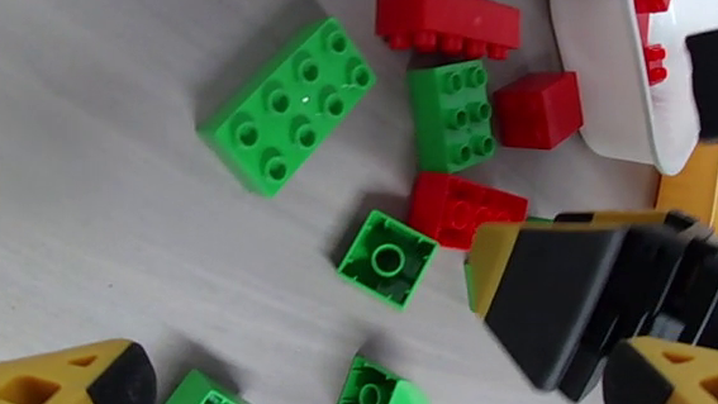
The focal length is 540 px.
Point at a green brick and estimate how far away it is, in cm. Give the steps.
Location: (298, 99)
Opposite edges: (230, 168), (355, 48)
Size in pixels = sqrt((355 - 230)^2 + (168 - 48)^2) = 173 px
Physical size ≈ 6.5 cm
Distance from the camera = focal length * physical size / size in pixels = 540 * 6.5 / 173 = 20.3 cm
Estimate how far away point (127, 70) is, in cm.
16.8
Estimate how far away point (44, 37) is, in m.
0.149
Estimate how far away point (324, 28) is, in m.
0.196
